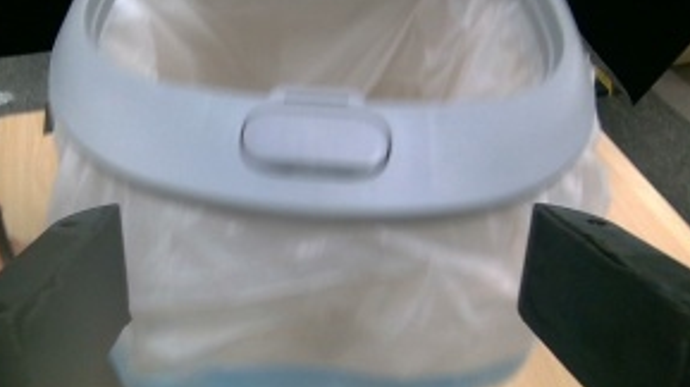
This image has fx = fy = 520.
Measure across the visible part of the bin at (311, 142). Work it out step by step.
Physical span ≈ 17.3 cm
Edges: (56, 187), (605, 187)
Span in the image = 605 − 56 = 549 px
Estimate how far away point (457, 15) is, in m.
0.259
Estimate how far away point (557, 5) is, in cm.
19.2
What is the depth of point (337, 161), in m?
0.140
